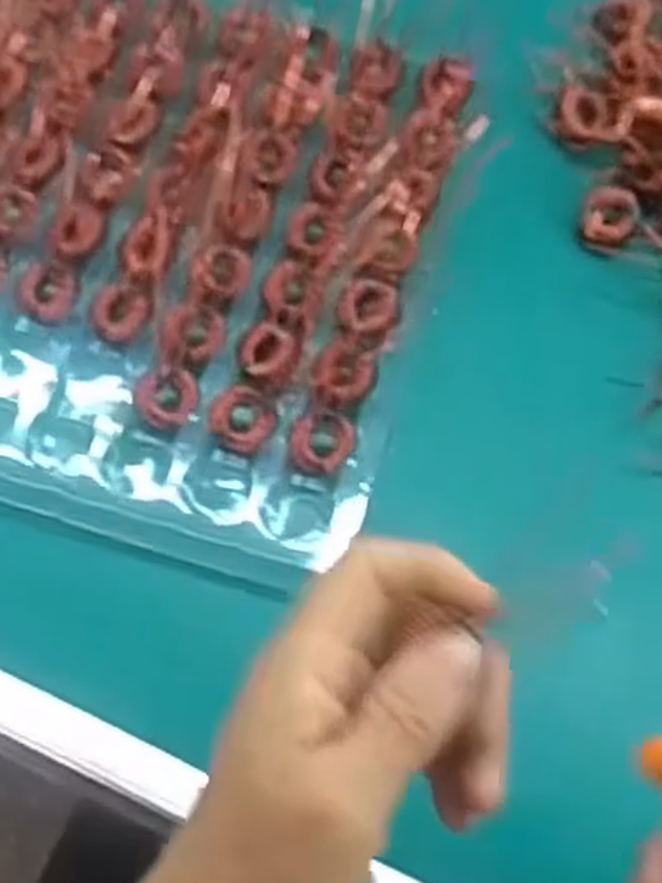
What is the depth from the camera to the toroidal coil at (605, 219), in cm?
48.9
